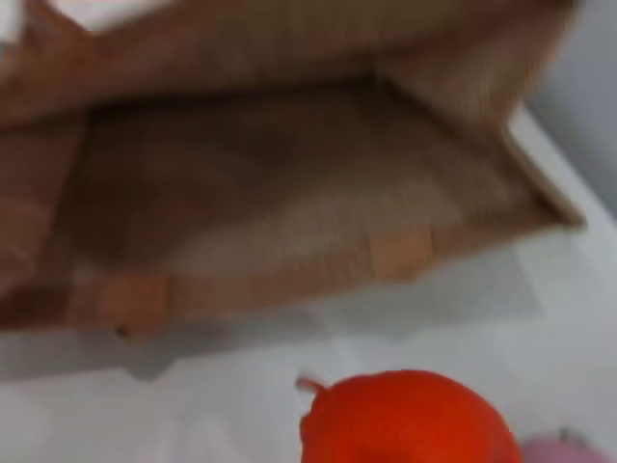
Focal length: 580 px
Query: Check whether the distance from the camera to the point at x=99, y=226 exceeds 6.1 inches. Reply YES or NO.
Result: YES
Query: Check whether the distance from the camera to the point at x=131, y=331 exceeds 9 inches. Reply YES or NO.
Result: YES
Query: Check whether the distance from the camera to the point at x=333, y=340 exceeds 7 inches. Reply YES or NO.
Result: YES
